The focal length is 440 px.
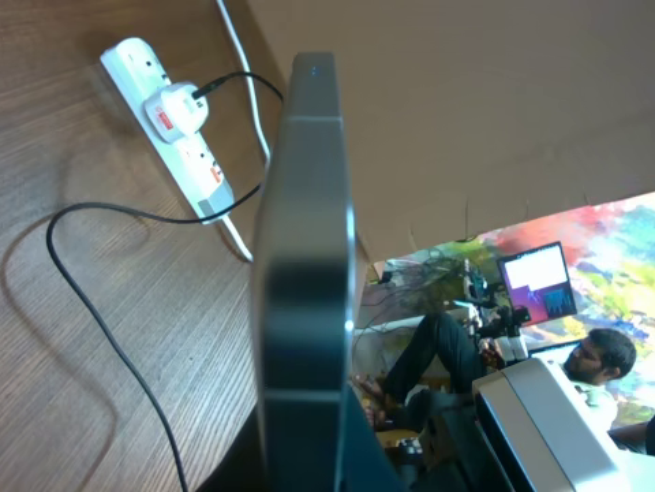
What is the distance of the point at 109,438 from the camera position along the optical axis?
0.34 m

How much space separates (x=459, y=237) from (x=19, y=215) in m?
0.79

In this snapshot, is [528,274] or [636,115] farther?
[528,274]

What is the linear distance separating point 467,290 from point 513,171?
147.8cm

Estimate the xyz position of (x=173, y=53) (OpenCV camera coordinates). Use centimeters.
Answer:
(-19.0, -23.6, 53.6)

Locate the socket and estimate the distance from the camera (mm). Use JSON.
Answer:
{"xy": [197, 167], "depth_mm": 482}

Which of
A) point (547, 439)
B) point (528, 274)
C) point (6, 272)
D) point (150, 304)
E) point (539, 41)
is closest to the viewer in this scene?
point (547, 439)

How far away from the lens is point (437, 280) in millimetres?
2419

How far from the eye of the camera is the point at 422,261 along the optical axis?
8.212 feet

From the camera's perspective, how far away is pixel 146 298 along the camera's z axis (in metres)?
0.41

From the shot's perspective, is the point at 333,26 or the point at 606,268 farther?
the point at 606,268

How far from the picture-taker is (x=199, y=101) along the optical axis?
46.0 cm

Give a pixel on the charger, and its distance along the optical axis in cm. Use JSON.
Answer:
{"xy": [105, 328], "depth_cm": 35.7}

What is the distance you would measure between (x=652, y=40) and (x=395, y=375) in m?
1.52

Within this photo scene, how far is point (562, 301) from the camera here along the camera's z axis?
2.40 meters

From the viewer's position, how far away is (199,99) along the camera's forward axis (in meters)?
0.46

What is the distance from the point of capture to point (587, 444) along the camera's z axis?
123mm

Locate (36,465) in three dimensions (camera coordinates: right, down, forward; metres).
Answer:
(-0.196, 0.148, 0.286)

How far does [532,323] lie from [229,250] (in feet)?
7.68
